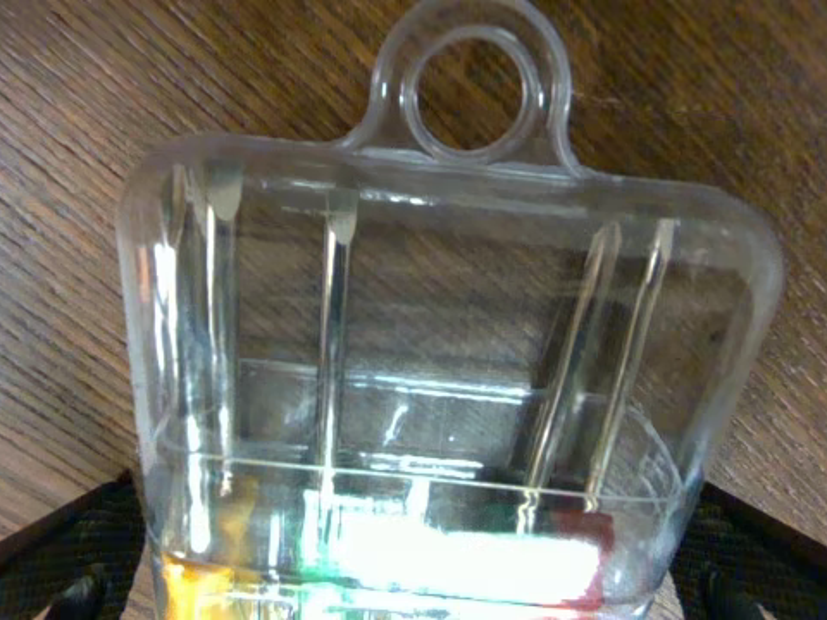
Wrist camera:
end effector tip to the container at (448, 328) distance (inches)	1.4
